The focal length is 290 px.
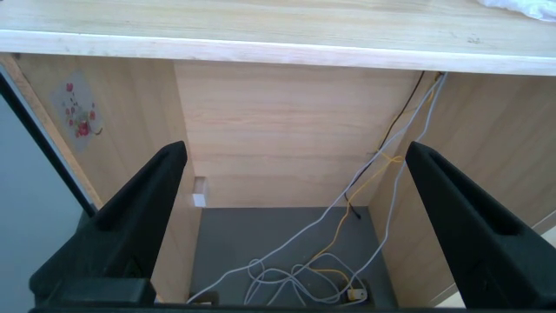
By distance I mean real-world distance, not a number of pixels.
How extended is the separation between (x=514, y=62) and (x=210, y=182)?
3.194 feet

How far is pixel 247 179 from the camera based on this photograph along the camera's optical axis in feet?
3.599

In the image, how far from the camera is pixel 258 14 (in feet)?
0.921

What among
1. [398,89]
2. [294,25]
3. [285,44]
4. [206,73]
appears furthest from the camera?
[398,89]

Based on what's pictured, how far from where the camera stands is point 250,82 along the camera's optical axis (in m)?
0.803

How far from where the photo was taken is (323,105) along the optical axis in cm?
87.9

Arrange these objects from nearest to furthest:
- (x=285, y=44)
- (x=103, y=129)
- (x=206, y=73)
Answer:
(x=285, y=44) < (x=103, y=129) < (x=206, y=73)

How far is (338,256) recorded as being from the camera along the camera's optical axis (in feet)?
3.694

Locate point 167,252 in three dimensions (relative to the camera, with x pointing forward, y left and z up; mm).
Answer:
(738, 285, -227)

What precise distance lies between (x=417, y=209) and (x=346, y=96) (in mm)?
426

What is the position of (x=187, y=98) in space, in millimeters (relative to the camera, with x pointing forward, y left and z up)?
(822, 261, 184)

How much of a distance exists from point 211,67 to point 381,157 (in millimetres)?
667

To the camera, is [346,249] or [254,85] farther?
[346,249]

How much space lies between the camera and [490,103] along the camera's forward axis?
661mm

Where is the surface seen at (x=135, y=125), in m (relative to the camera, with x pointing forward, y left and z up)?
(0.514, 0.255, 0.067)

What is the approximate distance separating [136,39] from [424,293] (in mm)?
1005

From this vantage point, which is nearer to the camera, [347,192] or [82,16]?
[82,16]

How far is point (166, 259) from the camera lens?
0.733 m

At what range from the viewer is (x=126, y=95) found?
0.475 meters

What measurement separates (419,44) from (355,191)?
3.218 feet

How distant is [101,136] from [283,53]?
0.989ft

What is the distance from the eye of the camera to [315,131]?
3.128 feet
